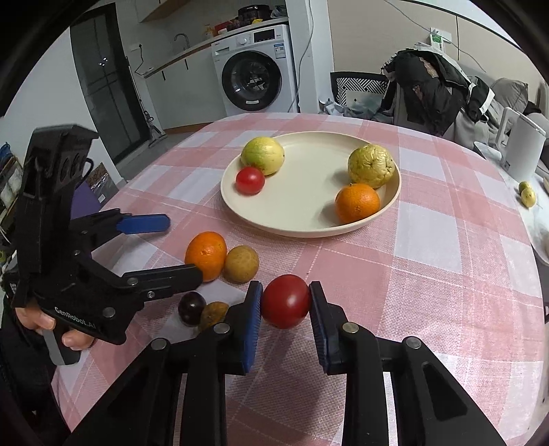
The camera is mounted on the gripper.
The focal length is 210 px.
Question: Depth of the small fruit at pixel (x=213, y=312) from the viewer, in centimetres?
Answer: 12.7 centimetres

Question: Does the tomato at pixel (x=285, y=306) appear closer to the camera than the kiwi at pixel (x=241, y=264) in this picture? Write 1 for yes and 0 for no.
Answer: 1

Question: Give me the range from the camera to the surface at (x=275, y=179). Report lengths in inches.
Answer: 9.7 inches

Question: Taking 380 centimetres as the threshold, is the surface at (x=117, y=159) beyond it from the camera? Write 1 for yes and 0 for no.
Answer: 0

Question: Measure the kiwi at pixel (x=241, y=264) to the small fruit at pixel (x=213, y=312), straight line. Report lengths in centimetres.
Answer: 4.2 centimetres

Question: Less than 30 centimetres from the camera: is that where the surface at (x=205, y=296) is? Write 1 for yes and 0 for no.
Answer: 1

